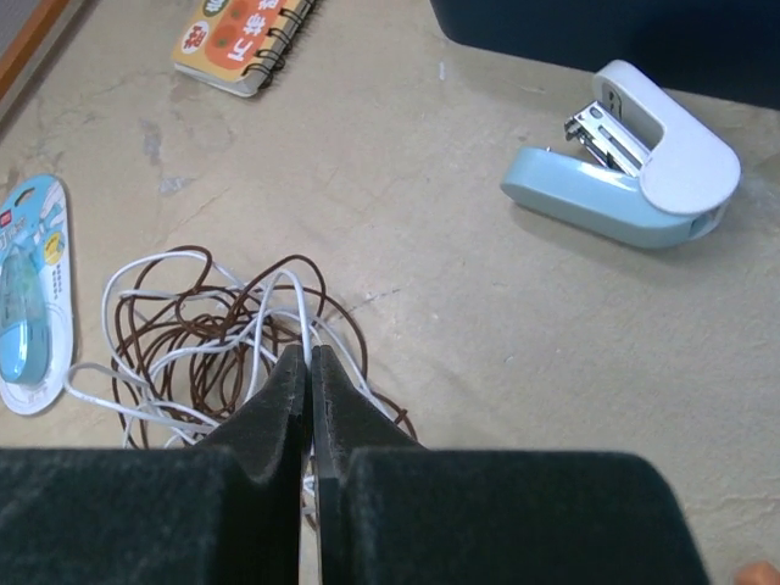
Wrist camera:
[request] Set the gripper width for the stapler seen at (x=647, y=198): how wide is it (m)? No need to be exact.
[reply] Measured across, the stapler seen at (x=647, y=198) comes to 0.06 m.
